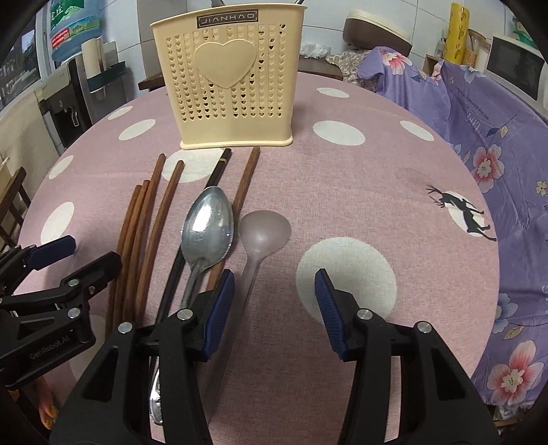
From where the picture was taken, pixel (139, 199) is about 16.6 centimetres away.
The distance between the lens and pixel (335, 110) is 30.5 centimetres.
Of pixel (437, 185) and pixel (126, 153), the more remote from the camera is pixel (126, 153).
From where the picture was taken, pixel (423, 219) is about 16.4 centimetres away.
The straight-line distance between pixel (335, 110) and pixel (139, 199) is 31.1 centimetres.
